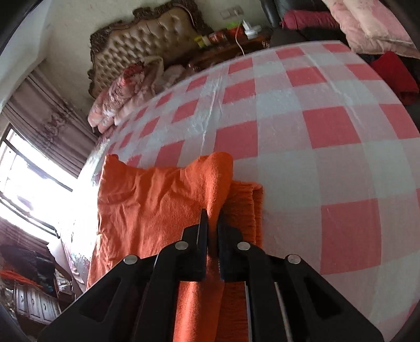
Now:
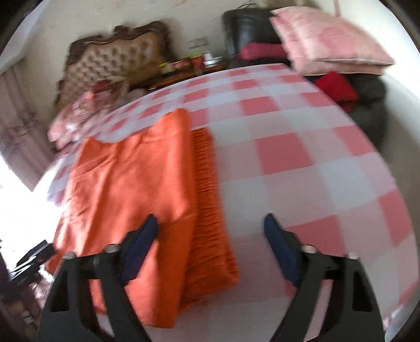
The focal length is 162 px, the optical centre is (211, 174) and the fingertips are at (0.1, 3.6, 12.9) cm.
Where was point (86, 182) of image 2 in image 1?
[114, 220]
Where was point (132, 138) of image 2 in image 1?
[158, 176]
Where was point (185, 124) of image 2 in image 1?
[222, 183]
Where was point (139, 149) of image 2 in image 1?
[166, 201]
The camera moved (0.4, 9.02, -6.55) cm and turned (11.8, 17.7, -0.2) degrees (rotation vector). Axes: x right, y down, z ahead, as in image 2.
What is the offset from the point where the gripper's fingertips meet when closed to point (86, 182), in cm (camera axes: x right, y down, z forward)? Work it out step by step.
Same point in image 1: (114, 220)
Lens distortion: too large to triangulate
Depth ≈ 19.8 cm
Right of the camera ≈ -19.5 cm
Down from the camera ≈ 1.3 cm
From the fingertips = (right, down, depth) - fingertips = (-19.5, 1.3, 19.8) - (0.1, 3.6, 12.9) = (-19.6, -2.3, 6.9) cm
If I closed now, would that point be between the fingertips? no
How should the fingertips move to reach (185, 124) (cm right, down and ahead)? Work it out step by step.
Same point in image 1: (222, 183)
Lens distortion: small
With the camera's turn undone = (222, 183) rotated by (-11.8, -17.7, 0.2) degrees = (170, 218)
Parallax in y = 218 - 124 = 94 px
Pixels from centre = 218 - 174 = 44 px
Depth = (focal length × move down - pixels from centre × move ahead) / parallax = (162 × 9.02 - 44 × (-6.55)) / 94 = (1461.24 - (-288.2)) / 94 = 1749.44 / 94 = 18.6 cm
Right of the camera ≈ -3.1 cm
Down from the camera ≈ -6.0 cm
From the fingertips = (right, down, depth) - fingertips = (-3.1, -6.0, 18.6) - (0.1, 3.6, 12.9) = (-3.2, -9.6, 5.7) cm
If I closed now, would that point be between the fingertips? no
